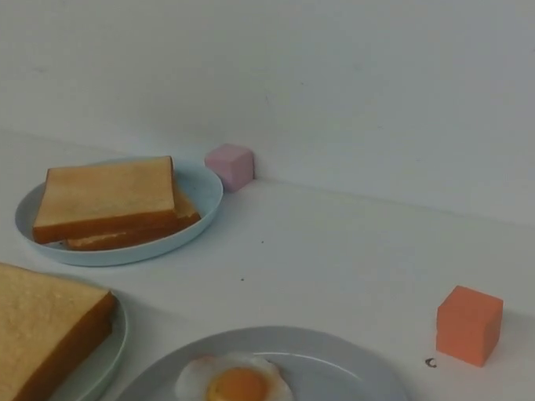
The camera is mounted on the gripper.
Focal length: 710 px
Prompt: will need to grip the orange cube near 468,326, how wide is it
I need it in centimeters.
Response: 4.6 cm

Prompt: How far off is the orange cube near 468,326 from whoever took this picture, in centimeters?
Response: 47.9 cm

